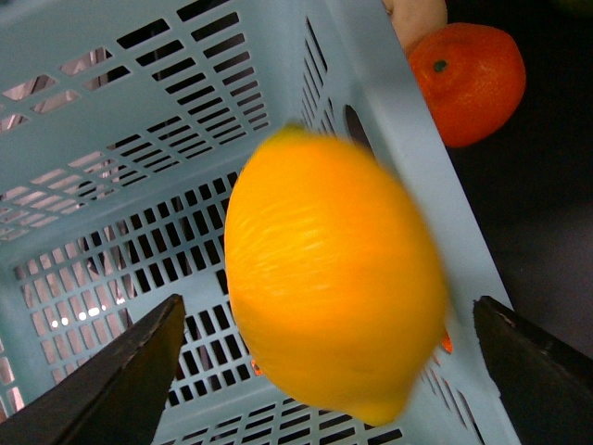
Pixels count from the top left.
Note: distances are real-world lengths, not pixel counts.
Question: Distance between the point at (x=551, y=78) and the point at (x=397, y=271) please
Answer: Just about 33.0 centimeters.

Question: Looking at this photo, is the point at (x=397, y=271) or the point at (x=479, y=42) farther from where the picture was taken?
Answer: Looks like the point at (x=479, y=42).

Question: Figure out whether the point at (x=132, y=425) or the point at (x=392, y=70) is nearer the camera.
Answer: The point at (x=132, y=425) is closest.

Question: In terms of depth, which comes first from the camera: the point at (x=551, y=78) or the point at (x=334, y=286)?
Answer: Looks like the point at (x=334, y=286).

